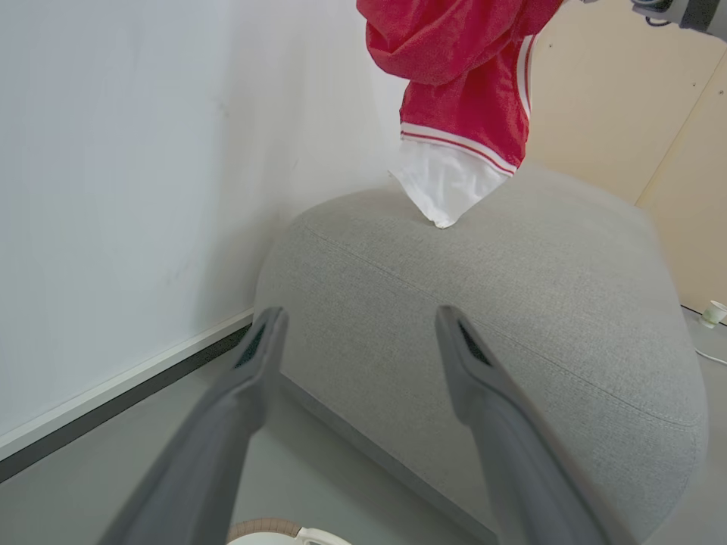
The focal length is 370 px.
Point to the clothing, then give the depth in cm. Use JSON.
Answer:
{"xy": [456, 60], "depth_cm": 42.2}

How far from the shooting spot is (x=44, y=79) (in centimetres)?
31.6

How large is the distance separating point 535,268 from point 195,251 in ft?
1.572

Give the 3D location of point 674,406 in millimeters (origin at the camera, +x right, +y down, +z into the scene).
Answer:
(300, 130, 349)

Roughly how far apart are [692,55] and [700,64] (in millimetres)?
41

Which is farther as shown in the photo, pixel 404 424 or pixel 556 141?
pixel 556 141

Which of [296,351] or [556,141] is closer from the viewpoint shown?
[296,351]

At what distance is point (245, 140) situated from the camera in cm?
54.4

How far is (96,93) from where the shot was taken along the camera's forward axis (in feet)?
1.170

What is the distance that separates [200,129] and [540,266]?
472 millimetres

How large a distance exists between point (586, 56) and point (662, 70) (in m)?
0.265

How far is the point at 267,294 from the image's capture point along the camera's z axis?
0.526 m

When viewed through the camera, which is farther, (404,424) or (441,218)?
(441,218)

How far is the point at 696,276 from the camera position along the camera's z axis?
1.448 meters

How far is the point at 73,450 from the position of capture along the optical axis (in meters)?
0.485

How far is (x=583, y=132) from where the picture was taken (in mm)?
1532

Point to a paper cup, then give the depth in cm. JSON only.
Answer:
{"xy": [714, 310], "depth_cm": 141.0}

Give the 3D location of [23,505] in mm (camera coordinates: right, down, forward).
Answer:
(-420, 288, 410)

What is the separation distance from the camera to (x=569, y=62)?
1.488 metres

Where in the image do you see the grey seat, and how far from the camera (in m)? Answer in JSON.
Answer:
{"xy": [510, 302], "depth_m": 0.415}
